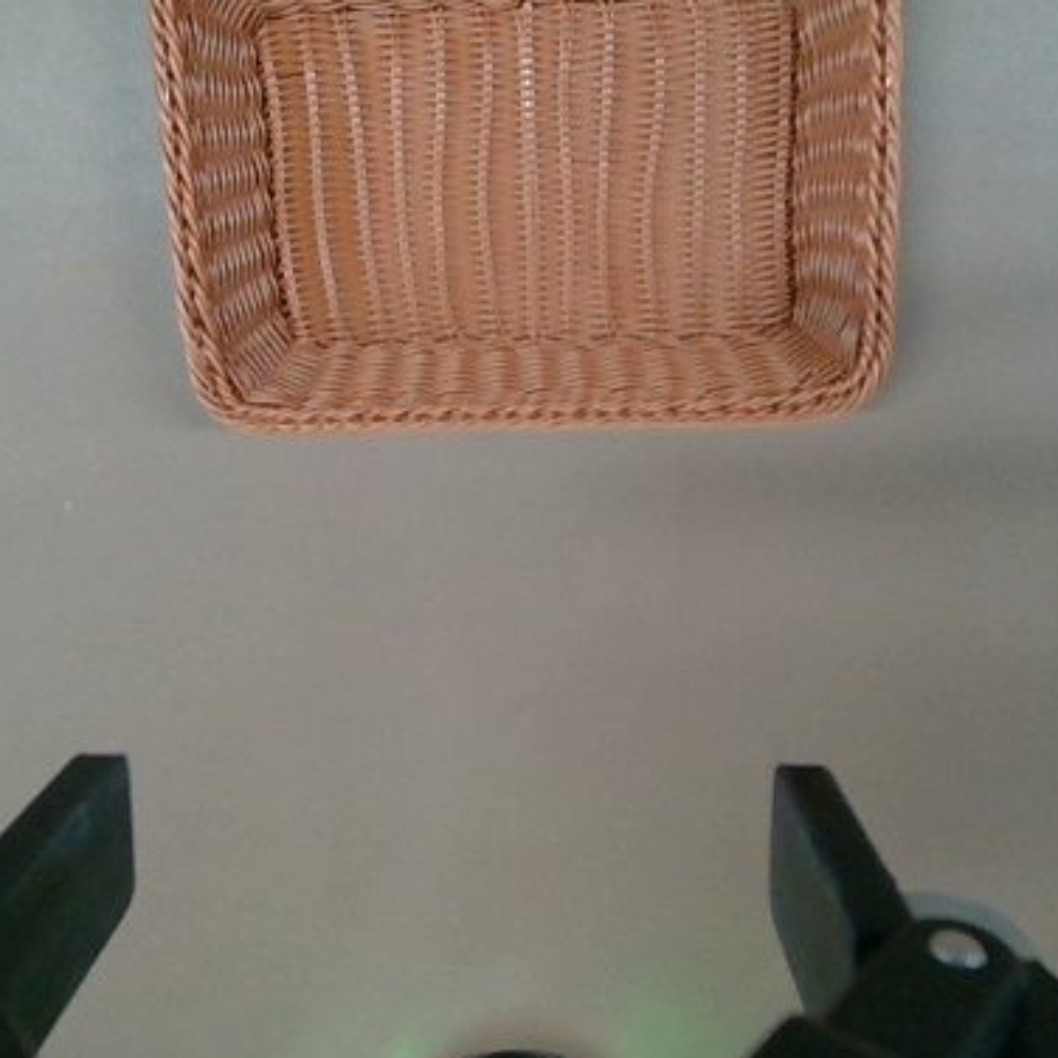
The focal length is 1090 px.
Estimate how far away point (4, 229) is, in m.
0.590
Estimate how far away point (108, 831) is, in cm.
14.3
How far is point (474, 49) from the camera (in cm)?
55.7
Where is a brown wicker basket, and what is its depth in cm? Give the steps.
Position in the image: (519, 158)
Edges: (166, 173), (894, 150)
Span in the image = sqrt((894 - 166)^2 + (173 - 150)^2) = 728 px
True span ≈ 34.3 cm
Distance from the camera = focal length * true span / span in the image = 1090 * 34.3 / 728 = 51.4 cm
